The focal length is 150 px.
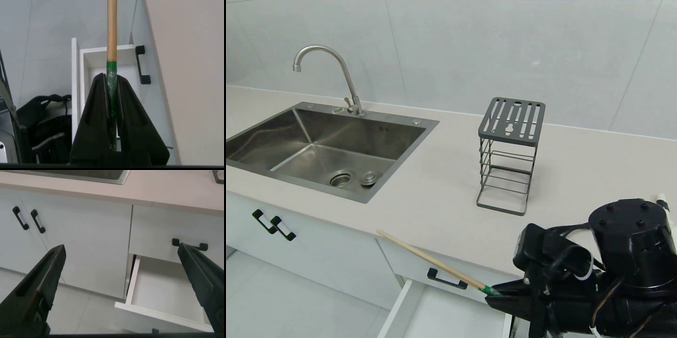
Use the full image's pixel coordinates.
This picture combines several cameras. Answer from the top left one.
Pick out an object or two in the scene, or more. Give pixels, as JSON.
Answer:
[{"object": "chopstick", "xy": [111, 32]}]

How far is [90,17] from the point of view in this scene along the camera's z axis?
1110mm

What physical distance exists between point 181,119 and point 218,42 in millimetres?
129

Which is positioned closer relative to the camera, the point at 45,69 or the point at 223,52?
the point at 223,52

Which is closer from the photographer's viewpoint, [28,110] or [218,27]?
[218,27]

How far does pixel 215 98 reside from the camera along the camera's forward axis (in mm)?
195

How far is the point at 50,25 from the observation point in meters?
1.127

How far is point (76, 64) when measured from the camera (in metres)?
0.497

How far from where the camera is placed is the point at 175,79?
0.200 m

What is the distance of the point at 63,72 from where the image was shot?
989 mm

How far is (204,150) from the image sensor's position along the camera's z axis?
173mm

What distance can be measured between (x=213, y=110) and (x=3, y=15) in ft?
5.249

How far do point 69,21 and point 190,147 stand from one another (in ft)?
3.829

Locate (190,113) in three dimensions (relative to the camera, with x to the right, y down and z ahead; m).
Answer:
(0.093, 0.035, 0.186)

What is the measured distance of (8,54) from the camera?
1.083 meters

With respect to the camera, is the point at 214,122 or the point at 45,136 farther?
the point at 45,136

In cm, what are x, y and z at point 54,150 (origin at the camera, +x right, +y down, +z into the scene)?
(-29.0, 33.8, 74.2)

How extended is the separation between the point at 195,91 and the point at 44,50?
42.64 inches
